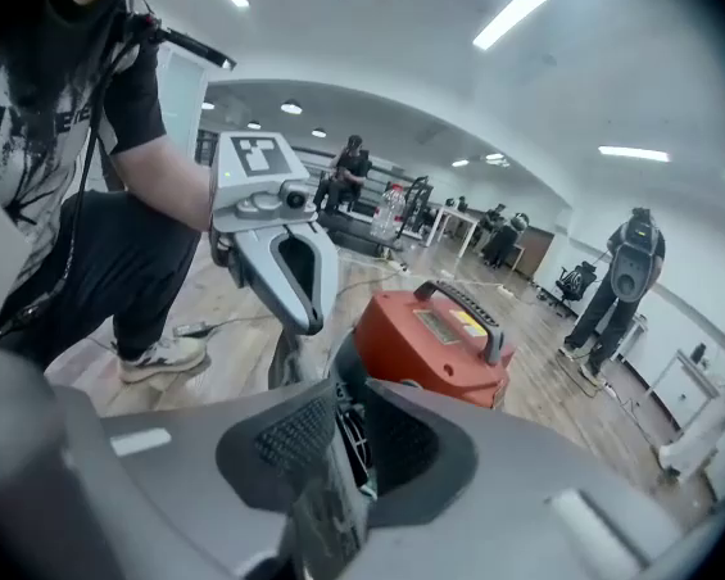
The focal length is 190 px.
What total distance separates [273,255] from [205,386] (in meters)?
0.57

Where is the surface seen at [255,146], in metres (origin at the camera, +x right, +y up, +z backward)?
(-0.111, 0.152, -0.159)

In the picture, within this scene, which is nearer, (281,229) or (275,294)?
(275,294)

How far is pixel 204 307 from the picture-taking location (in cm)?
69.8

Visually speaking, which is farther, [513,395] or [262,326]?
[513,395]

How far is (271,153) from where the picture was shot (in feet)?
0.55

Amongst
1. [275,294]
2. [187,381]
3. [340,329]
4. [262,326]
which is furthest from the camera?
[340,329]

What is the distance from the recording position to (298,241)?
190 millimetres

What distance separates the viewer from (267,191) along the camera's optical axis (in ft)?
0.54

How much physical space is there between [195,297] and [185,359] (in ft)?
1.37

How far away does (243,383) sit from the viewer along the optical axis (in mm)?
510

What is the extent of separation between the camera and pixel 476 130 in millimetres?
2904

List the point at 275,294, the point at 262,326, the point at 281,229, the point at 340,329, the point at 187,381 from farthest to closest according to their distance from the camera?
the point at 340,329, the point at 262,326, the point at 187,381, the point at 281,229, the point at 275,294

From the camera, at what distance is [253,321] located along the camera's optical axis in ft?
2.50

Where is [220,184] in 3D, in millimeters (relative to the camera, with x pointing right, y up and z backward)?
(-119, 90, -127)

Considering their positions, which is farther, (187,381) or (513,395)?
(513,395)

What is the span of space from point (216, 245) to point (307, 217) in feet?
0.32

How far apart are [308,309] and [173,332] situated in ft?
2.33

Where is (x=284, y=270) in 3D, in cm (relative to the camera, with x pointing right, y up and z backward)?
(-6.7, 1.7, -15.7)

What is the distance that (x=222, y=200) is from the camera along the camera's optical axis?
13.9 centimetres

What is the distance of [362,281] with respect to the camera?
162.5 centimetres

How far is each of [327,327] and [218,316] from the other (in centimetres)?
50.5

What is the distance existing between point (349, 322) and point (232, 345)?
23.30 inches
